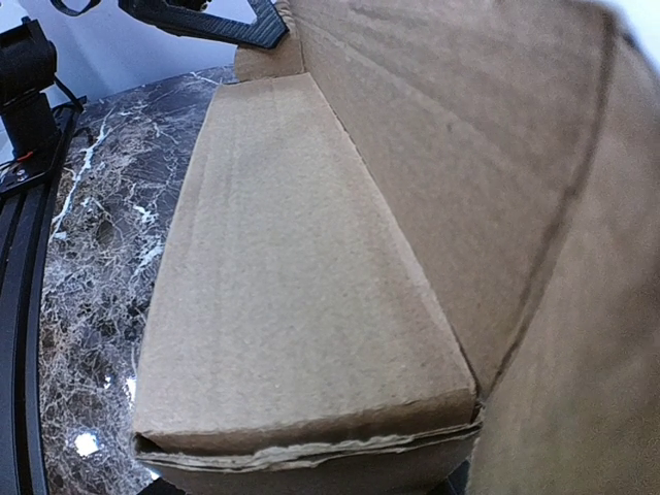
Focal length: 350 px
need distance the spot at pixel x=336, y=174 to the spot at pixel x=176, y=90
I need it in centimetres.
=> Approximately 46.3 centimeters.
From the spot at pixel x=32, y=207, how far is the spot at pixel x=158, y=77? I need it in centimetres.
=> My estimate is 35.9 centimeters.
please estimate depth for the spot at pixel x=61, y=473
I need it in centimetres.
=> Approximately 10.5 centimeters.
